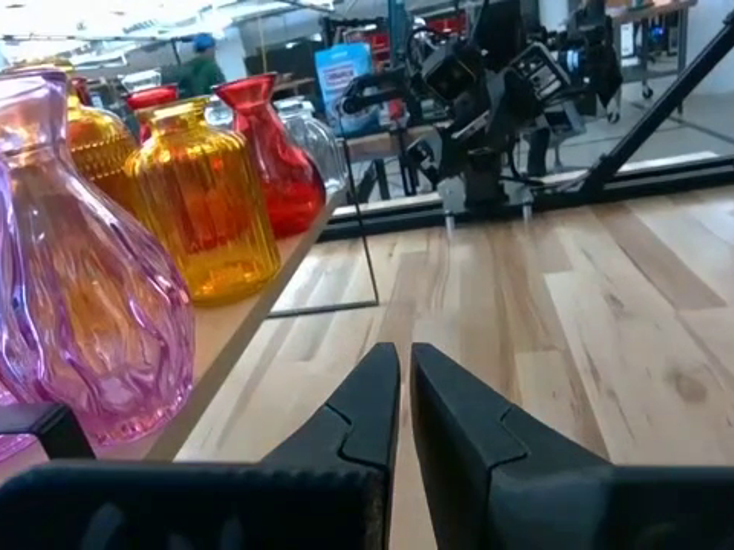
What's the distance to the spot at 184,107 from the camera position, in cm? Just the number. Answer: 22.6
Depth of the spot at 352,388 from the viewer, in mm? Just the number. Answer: 80
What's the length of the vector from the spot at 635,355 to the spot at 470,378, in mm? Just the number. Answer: 349
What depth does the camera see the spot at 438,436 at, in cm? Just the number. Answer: 7.9
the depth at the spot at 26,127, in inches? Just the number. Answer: 5.5
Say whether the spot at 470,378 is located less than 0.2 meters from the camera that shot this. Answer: Yes.
